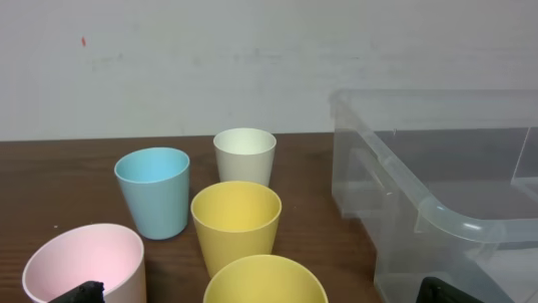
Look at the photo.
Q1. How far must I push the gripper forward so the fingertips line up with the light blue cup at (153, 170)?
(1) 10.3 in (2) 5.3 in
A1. 1

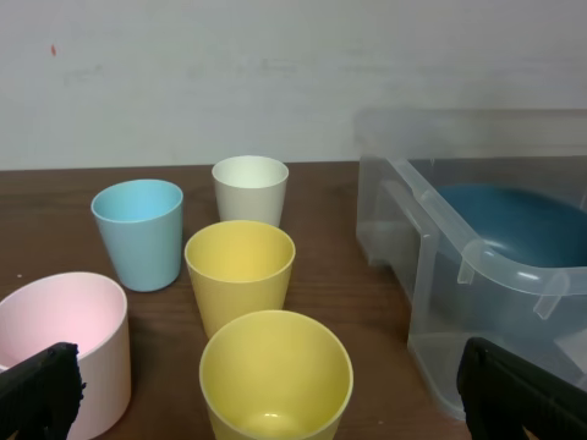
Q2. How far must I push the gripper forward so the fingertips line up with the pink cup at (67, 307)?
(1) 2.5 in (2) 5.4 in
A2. 2

